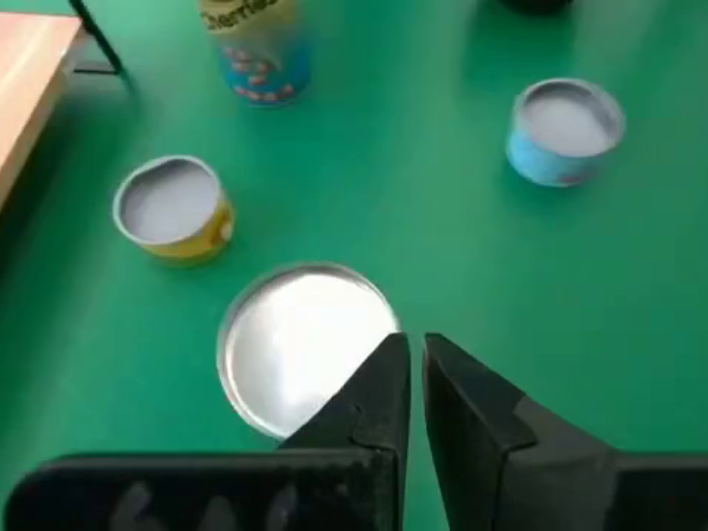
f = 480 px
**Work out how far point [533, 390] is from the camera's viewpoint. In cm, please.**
25.7 centimeters.

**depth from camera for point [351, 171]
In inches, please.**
12.8 inches.

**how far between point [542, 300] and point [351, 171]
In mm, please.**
148 millimeters.

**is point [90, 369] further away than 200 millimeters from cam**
Yes.

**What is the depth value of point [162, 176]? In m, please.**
0.300 meters.

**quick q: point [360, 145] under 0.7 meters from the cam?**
Yes.

